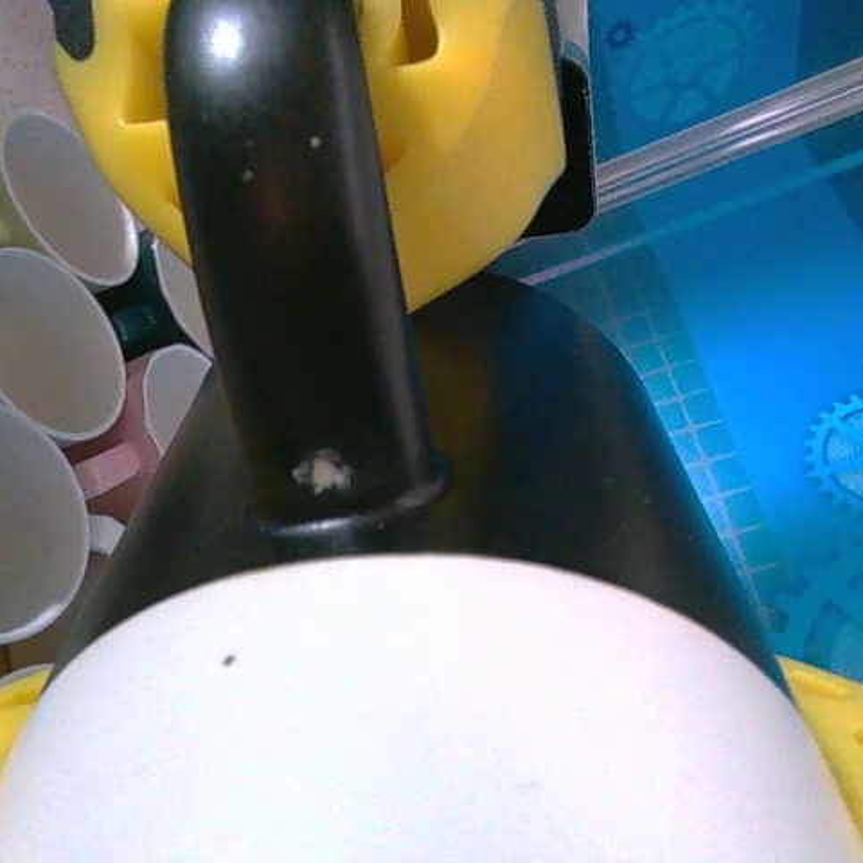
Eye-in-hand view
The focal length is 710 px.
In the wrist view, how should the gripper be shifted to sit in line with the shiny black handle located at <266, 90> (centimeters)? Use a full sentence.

Lining up the fingers on the shiny black handle located at <266, 90> means moving them 1.1 cm to the left and 7.2 cm up.

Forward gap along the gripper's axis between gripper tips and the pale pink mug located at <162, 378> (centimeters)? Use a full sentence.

The axial distance from the jaws to the pale pink mug located at <162, 378> is 25.4 cm.

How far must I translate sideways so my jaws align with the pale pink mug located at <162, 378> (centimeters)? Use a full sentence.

For the fingers to line up with the pale pink mug located at <162, 378>, the hand should shift 12.1 cm to the left.

